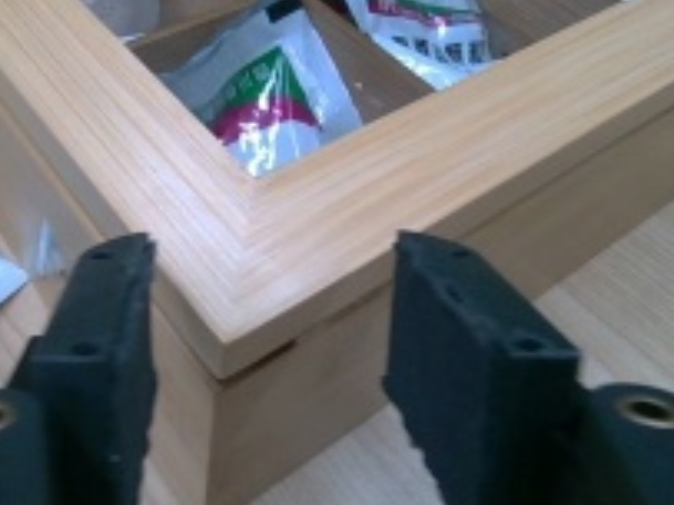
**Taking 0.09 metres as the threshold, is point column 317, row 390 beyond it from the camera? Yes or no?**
yes

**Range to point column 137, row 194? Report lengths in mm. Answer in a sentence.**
Along the camera's viewing axis, point column 137, row 194 is 119 millimetres out.

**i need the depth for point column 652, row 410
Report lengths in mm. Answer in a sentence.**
Point column 652, row 410 has a depth from the camera of 75 millimetres.

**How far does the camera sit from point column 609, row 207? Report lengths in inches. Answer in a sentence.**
The camera sees point column 609, row 207 at a depth of 8.3 inches.

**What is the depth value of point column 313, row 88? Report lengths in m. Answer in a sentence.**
Along the camera's viewing axis, point column 313, row 88 is 0.178 metres out.

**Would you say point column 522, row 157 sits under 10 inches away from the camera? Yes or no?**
yes

